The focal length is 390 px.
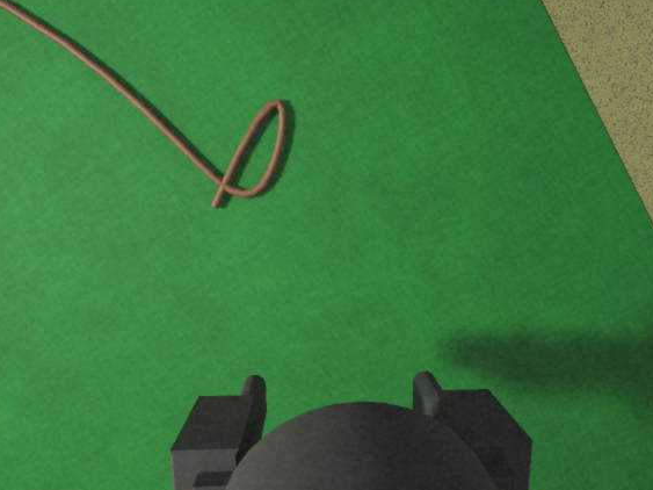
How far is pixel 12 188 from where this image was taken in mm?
232

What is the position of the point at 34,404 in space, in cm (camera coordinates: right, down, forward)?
(-19.0, 10.4, 25.3)

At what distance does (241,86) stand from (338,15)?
65 mm

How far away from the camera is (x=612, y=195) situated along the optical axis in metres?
0.23

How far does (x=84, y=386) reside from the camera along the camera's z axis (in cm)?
25.1

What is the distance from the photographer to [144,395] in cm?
25.2

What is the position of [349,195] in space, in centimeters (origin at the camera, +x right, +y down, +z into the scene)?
(1.3, -2.9, 23.2)

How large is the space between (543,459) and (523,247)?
0.461ft

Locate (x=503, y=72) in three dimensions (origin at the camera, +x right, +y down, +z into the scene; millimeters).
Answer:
(98, -96, 221)

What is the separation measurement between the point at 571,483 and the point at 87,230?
13.64 inches

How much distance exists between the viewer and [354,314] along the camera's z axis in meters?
0.24

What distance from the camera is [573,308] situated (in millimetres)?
241

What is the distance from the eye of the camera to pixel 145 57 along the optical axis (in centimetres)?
22.1

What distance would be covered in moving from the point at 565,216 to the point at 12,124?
12.85 inches

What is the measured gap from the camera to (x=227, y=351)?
0.25 metres

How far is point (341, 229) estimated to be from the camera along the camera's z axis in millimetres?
235

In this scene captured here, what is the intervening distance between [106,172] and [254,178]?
8.7 centimetres
